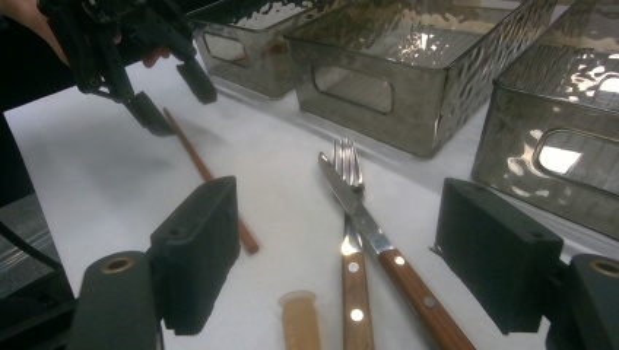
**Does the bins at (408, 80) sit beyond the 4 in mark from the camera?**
Yes.

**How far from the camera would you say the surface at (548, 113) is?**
About 6.5 in.

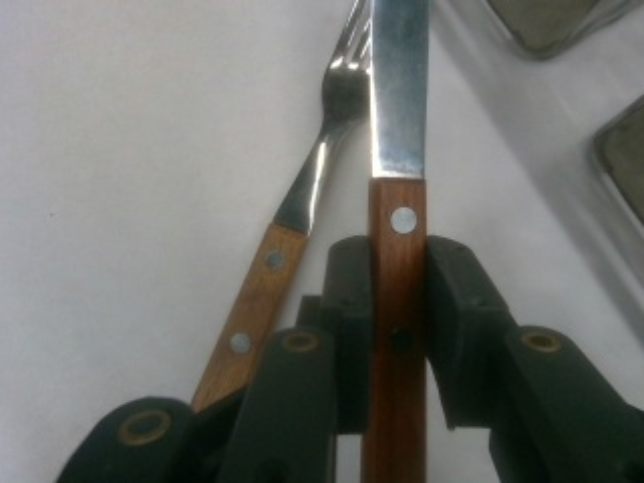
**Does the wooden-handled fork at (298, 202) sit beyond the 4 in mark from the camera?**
Yes.

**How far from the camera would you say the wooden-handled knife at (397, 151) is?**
About 3.3 in.

